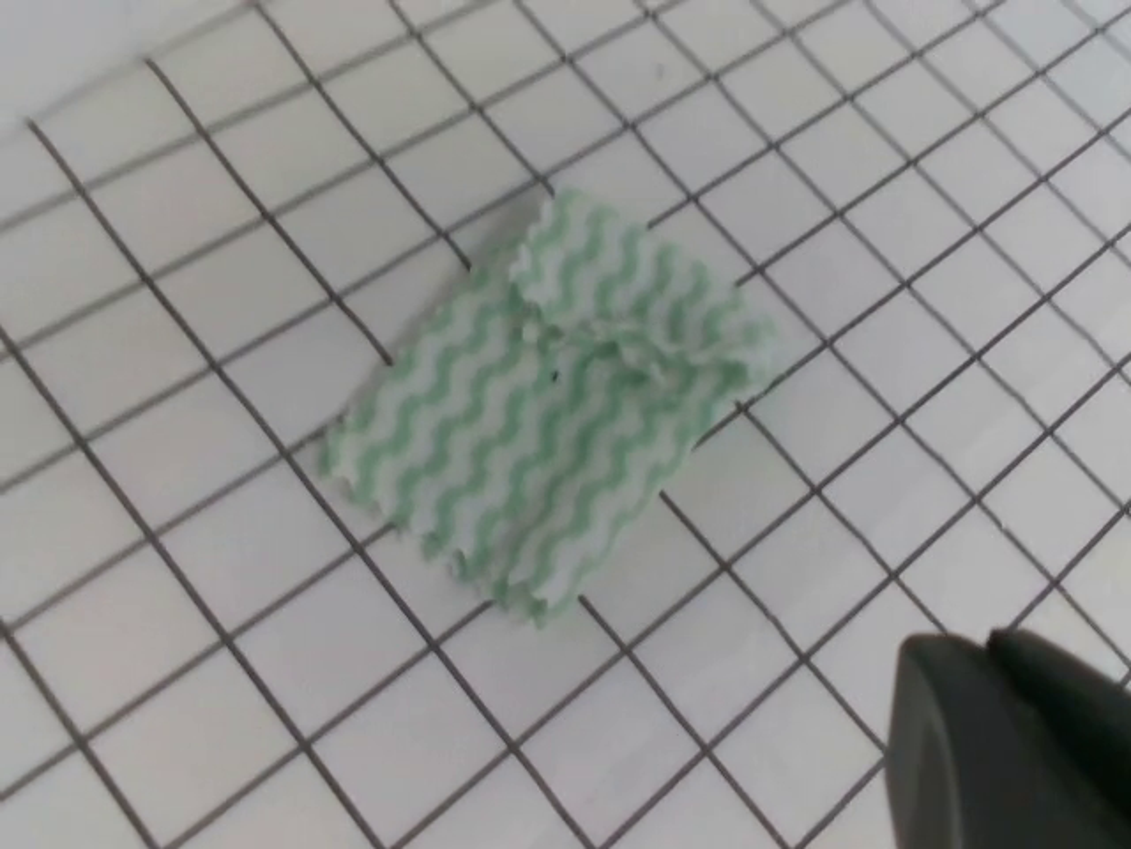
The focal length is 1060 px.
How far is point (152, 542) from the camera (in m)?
0.334
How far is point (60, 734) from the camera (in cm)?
30.7
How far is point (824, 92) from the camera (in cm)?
46.2
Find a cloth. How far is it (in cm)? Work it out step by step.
Position in the image: (543, 405)
Opposite edges: (444, 306), (656, 491)
Size in pixels = sqrt((656 - 444)^2 + (491 - 306)^2) = 281 px
Real size: about 10.1 cm
Depth = focal length * real size / size in pixels = 1060 * 10.1 / 281 = 38.1 cm
